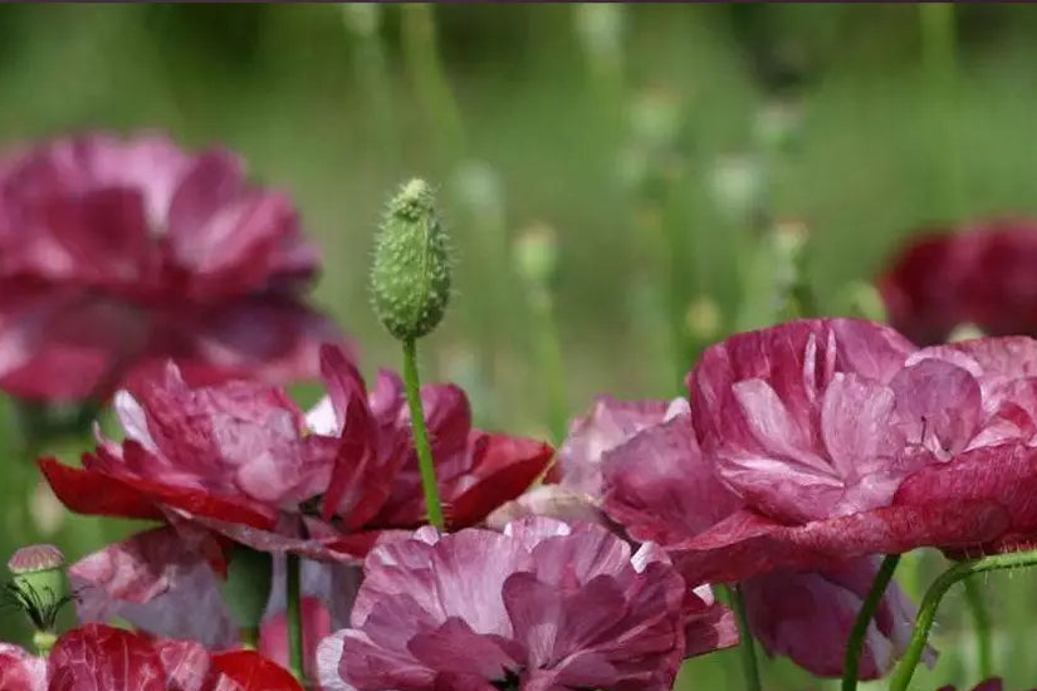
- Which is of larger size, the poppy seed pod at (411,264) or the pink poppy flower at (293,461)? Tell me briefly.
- The pink poppy flower, I'd say.
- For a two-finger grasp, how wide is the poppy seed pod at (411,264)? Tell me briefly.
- It measures about 0.4 inches.
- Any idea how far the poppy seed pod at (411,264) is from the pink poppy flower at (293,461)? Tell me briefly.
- Roughly 1.2 inches.
